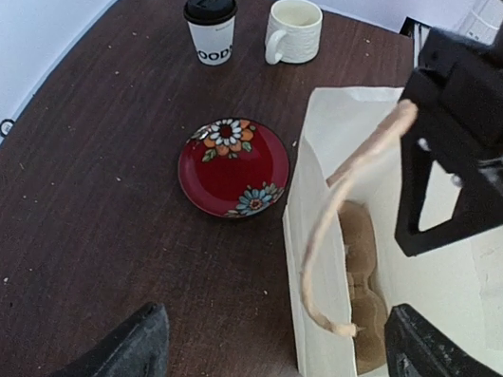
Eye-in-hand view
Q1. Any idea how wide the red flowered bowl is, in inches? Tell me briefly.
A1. Maybe 6 inches.

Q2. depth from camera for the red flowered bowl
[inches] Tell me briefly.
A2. About 18 inches.

